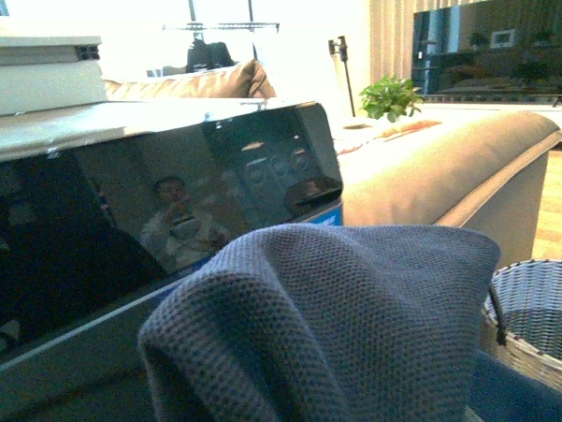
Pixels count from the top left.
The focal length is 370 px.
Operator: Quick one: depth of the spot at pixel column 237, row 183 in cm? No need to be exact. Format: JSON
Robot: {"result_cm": 27}
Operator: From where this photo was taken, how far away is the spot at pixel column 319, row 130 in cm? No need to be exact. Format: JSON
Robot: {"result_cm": 33}
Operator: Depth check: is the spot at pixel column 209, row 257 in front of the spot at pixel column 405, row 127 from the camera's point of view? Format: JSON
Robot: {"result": true}
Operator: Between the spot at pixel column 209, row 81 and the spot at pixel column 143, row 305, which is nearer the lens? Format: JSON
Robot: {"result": "spot at pixel column 143, row 305"}
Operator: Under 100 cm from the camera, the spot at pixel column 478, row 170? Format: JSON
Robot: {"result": true}
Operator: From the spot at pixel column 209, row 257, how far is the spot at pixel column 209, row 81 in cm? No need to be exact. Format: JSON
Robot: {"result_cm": 68}
